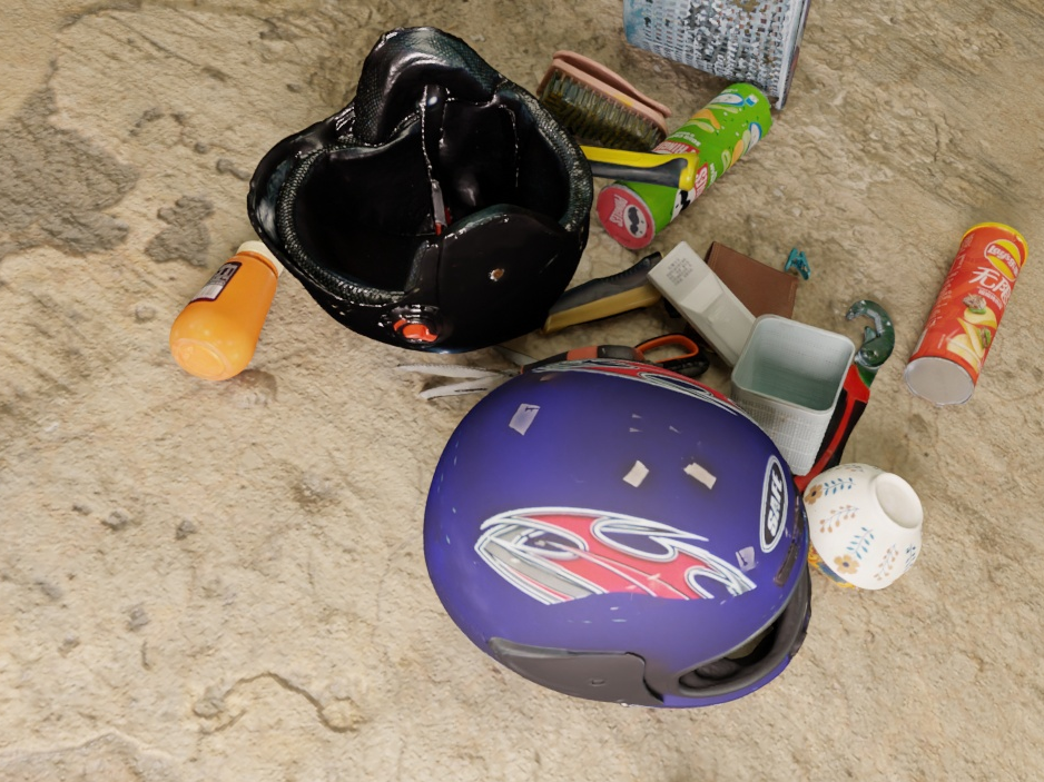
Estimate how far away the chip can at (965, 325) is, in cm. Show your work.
Opposite edges: (1007, 225), (929, 402)
True size across the line of sight ≈ 19.9 cm
Size in pixels = √((1007 - 929)² + (402 - 225)²) = 193 px
Focal length ≈ 1020 px
Distance from the camera = focal length · true size / size in pixels = 1020 · 19.9 / 193 = 105.2 cm
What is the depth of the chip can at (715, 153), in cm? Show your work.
Opposite edges: (607, 234), (761, 92)
True size across the line of sight ≈ 21.9 cm
Size in pixels = √((761 - 607)² + (234 - 92)²) = 209 px
Distance from the camera = focal length · true size / size in pixels = 1020 · 21.9 / 209 = 106.9 cm
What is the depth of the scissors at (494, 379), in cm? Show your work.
Opposite edges: (421, 374), (633, 349)
True size across the line of sight ≈ 17.7 cm
Size in pixels = √((633 - 421)² + (374 - 349)²) = 213 px
Distance from the camera = focal length · true size / size in pixels = 1020 · 17.7 / 213 = 84.8 cm
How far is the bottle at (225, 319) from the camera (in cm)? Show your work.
Opposite edges: (279, 262), (185, 371)
True size across the line of sight ≈ 12.2 cm
Size in pixels = √((279 - 185)² + (371 - 262)²) = 144 px
Distance from the camera = focal length · true size / size in pixels = 1020 · 12.2 / 144 = 86.4 cm
